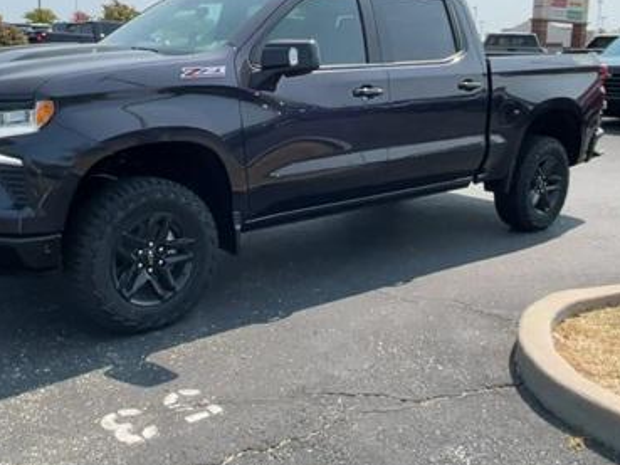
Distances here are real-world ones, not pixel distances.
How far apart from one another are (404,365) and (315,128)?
153 cm

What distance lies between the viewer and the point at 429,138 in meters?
5.40

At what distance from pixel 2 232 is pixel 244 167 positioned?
4.52 feet

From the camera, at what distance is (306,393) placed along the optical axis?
3572mm

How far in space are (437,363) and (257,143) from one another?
153cm

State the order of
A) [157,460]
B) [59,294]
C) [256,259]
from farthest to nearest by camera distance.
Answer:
[256,259]
[59,294]
[157,460]

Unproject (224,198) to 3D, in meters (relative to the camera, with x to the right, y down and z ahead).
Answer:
(-0.49, -0.19, 4.37)

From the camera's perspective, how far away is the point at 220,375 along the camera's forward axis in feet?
12.2

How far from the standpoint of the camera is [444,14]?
5675 millimetres

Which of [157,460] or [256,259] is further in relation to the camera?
[256,259]

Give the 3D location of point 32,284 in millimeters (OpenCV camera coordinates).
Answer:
(-1776, 336, 4855)

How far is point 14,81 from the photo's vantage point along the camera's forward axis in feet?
11.6

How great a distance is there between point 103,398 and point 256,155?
162 cm

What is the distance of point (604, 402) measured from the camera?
3283mm

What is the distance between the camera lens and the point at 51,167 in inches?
140

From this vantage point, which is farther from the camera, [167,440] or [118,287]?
[118,287]

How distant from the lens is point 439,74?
5.42 meters

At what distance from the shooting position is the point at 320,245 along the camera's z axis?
239 inches

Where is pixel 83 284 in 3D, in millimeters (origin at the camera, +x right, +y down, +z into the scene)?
(-1133, 261, 3804)

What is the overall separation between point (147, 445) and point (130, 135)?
1.52 m

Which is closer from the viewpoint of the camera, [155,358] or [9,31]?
[155,358]

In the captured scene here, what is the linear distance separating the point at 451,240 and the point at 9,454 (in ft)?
13.6

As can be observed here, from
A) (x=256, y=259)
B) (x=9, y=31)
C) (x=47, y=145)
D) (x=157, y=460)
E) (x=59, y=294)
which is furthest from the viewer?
(x=9, y=31)
